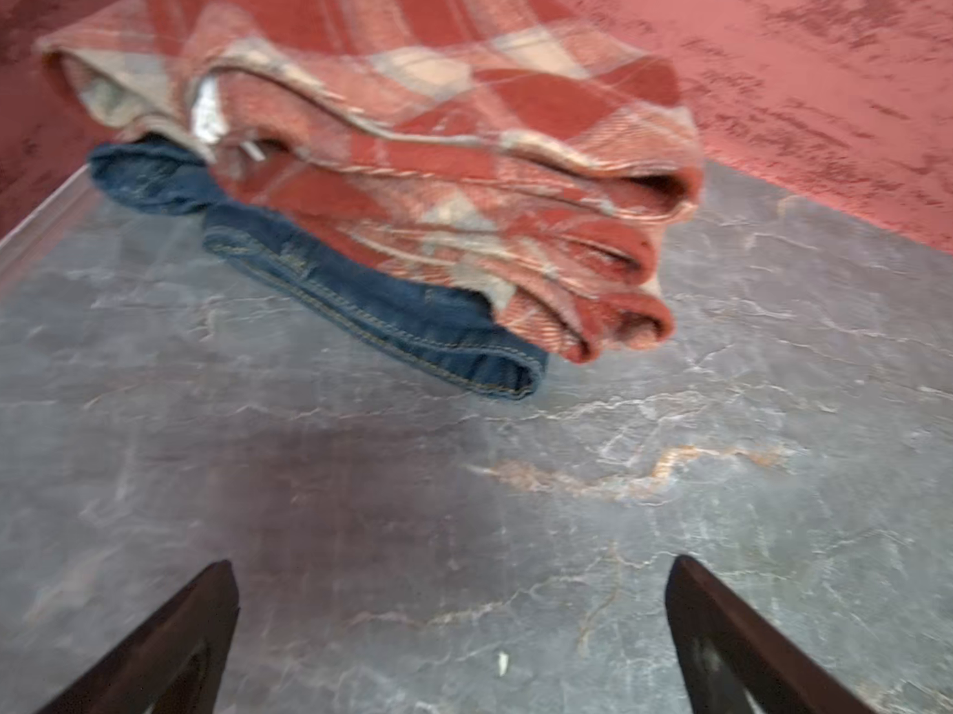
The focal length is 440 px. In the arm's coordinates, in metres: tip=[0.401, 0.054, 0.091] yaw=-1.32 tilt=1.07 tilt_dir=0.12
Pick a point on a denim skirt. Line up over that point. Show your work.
Denim skirt: pixel (385, 312)
Where the gripper would land: (397, 613)
Offset right in the image ≈ -0.015 m
Offset up in the image ≈ 0.103 m
Image right, in the arm's axes = (cos(yaw), sin(yaw)) = (cos(-1.32), sin(-1.32)) = (0.248, -0.969)
Image up, in the arm's axes = (-sin(yaw), cos(yaw)) = (0.969, 0.248)
Move = offset right × image right + offset up × image up = -0.015 × (0.248, -0.969) + 0.103 × (0.969, 0.248) = (0.096, 0.040) m
Goal = tip + move = (0.401, 0.054) + (0.096, 0.040) = (0.497, 0.094) m
Length of the move = √(0.096² + 0.040²) = 0.104 m
Already lined up (within 0.02 m)? 0.104 ≥ 0.02, so no
